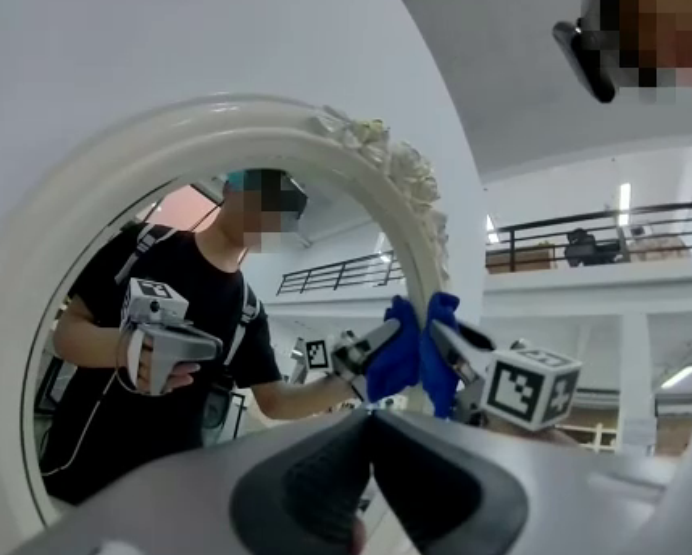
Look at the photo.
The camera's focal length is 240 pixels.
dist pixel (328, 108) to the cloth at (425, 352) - 13.2 inches.
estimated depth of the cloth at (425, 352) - 13.1 inches.
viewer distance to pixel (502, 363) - 8.0 inches.
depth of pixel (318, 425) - 3.4 inches.
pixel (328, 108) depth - 9.0 inches.
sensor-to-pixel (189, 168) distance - 6.2 inches.
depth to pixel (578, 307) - 73.5 inches.
